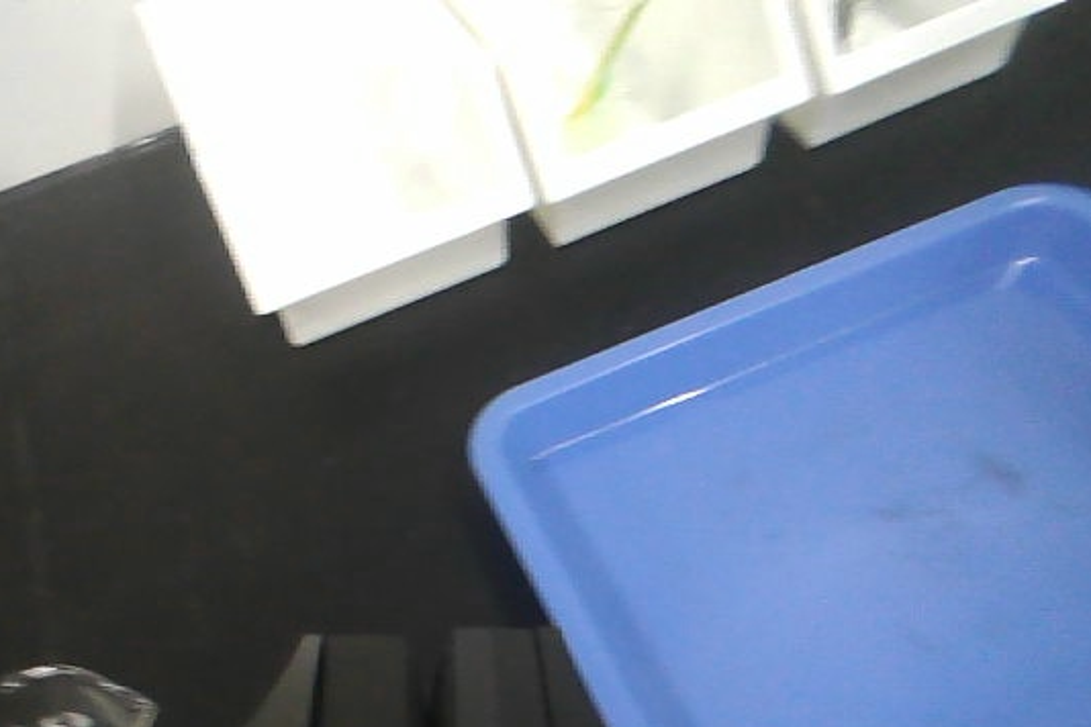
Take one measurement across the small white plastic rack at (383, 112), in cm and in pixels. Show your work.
Physical size ≈ 15.6 cm
Edge pixels: (200, 181), (493, 72)
Size in pixels = sqrt((493 - 200)^2 + (181 - 72)^2) = 313 px
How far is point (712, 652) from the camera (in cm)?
41.0
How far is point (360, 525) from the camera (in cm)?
48.2
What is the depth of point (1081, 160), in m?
0.544
